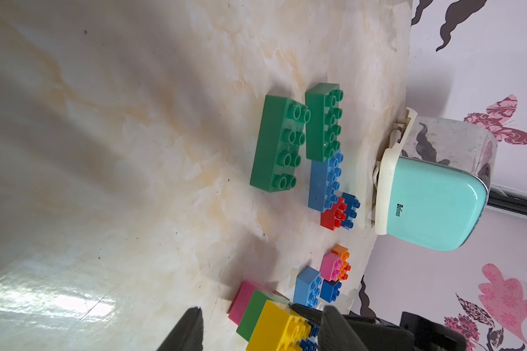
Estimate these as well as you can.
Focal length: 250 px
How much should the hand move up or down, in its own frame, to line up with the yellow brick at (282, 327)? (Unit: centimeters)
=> down: 5.8
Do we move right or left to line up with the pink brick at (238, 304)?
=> left
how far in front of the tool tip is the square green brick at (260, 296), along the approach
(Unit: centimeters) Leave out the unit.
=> 6.4
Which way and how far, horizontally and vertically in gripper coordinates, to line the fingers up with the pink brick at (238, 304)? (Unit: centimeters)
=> left: 1.7, down: 9.0
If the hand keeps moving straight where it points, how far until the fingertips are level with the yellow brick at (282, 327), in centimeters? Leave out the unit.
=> 3.8
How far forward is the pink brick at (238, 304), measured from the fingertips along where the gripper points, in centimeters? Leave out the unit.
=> 7.9
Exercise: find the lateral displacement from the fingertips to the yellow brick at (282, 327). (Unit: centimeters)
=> right: 1.5
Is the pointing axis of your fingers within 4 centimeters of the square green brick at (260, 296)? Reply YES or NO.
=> NO
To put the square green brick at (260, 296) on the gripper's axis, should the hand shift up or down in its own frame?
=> down
